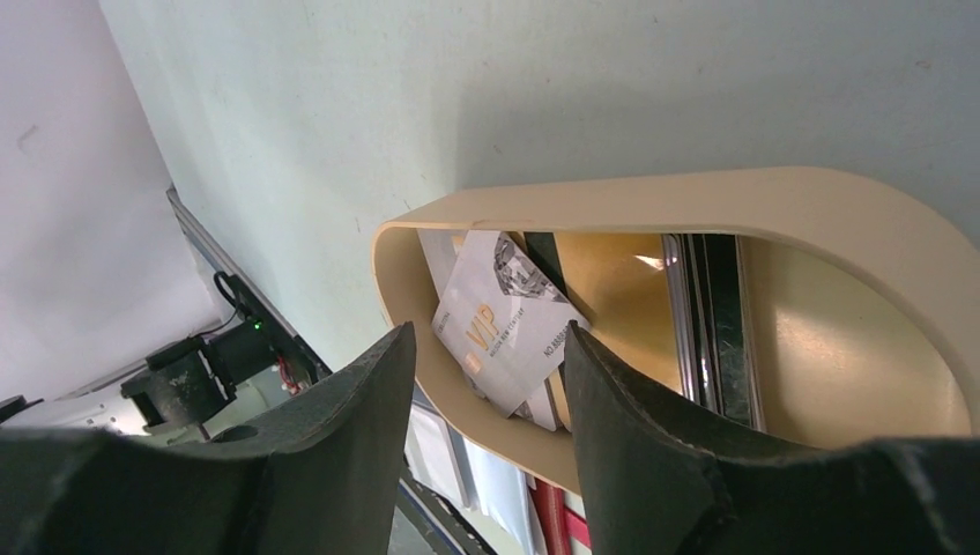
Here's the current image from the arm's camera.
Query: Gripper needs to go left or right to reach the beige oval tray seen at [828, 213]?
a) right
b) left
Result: a
